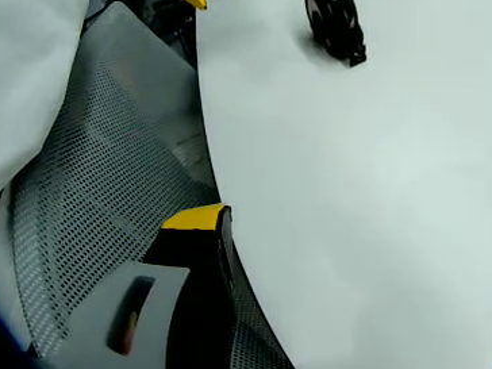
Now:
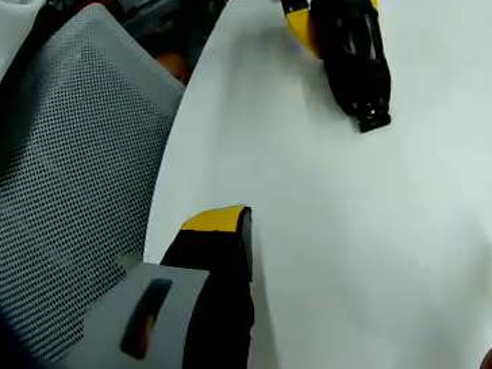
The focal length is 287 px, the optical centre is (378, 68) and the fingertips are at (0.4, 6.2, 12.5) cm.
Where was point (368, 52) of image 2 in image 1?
[350, 21]
